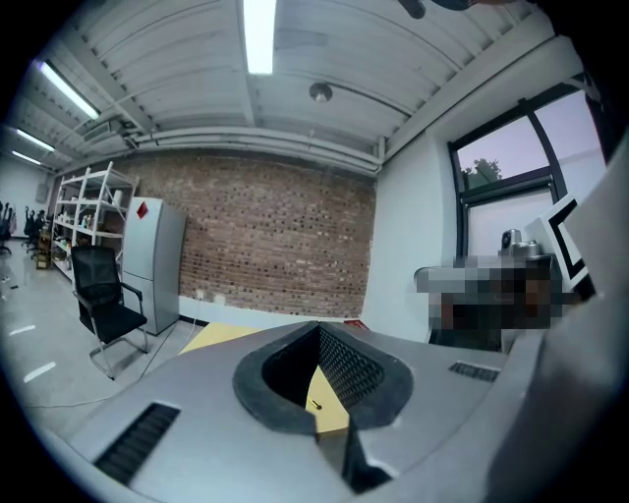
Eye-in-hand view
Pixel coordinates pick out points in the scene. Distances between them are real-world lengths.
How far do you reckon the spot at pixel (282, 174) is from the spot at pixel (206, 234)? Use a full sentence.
The distance separating the spot at pixel (282, 174) and the spot at pixel (206, 234) is roughly 4.1 feet.

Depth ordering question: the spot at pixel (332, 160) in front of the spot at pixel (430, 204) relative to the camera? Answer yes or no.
No

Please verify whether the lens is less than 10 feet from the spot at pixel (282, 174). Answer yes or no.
Yes

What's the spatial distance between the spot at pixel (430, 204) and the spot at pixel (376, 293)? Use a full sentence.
The Euclidean distance from the spot at pixel (430, 204) to the spot at pixel (376, 293) measures 3.9 feet.

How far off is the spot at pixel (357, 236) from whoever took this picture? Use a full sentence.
Relative to the camera, the spot at pixel (357, 236) sits at a depth of 6.6 feet.

